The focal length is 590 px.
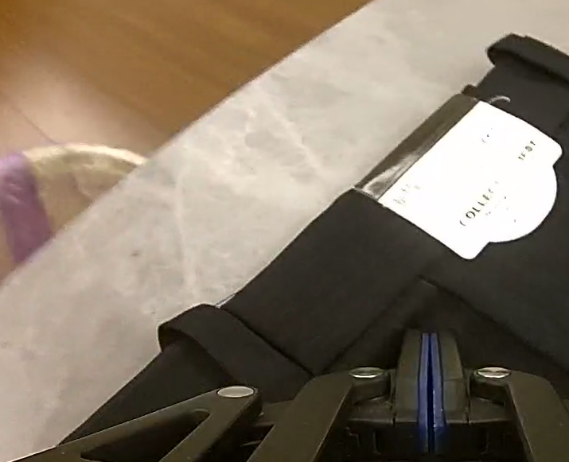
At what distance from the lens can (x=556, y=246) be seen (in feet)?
0.61

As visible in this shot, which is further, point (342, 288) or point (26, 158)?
point (26, 158)

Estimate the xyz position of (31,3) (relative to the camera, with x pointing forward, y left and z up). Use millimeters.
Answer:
(1295, 644, 535)

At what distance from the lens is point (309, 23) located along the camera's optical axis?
3.878 feet

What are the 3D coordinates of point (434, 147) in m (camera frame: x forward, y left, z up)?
(0.223, -0.057, 0.032)

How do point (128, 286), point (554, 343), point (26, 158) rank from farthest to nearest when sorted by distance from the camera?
point (26, 158) > point (128, 286) > point (554, 343)

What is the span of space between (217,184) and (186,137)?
0.103ft

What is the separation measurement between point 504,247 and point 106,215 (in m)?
0.15

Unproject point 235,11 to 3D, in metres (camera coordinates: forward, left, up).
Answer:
(1.221, 0.118, 0.465)

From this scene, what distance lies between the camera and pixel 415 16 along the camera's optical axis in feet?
0.97

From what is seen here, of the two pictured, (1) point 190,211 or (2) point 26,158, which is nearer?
(1) point 190,211

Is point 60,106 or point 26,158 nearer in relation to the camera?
point 26,158

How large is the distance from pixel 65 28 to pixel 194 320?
4.027 feet

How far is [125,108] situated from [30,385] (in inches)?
36.21

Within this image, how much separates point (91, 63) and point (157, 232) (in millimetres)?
1028

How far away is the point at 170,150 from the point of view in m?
0.24

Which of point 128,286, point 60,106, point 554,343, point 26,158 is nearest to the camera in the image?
point 554,343

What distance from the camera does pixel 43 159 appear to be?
0.52 m

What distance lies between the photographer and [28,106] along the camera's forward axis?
1054mm

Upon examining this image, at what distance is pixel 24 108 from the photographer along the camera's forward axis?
3.449 feet

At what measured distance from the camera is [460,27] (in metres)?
0.29

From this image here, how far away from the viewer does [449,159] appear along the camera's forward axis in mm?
218

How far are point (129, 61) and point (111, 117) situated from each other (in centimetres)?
16.5
